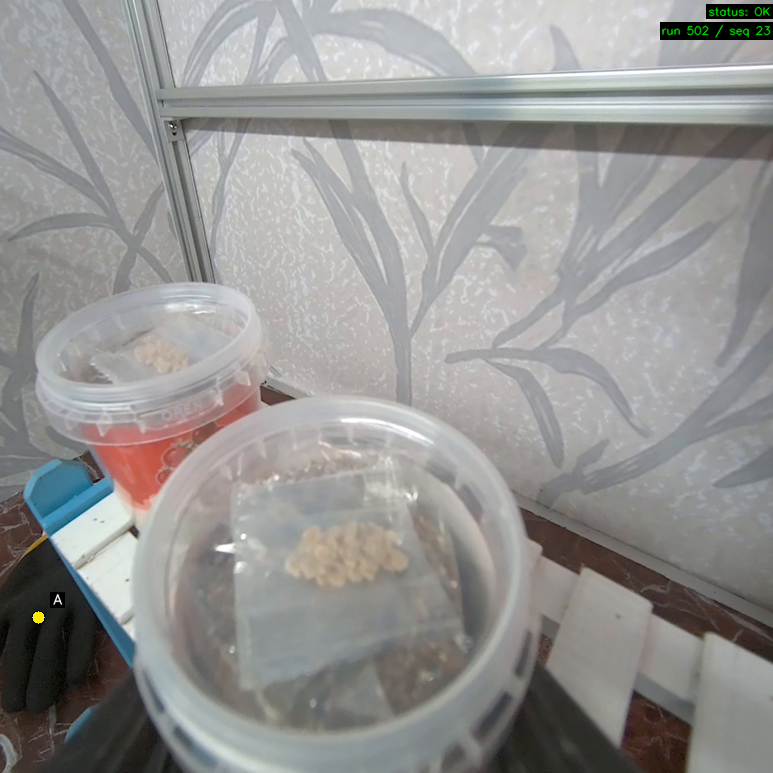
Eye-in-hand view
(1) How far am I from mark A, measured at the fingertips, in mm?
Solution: 445 mm
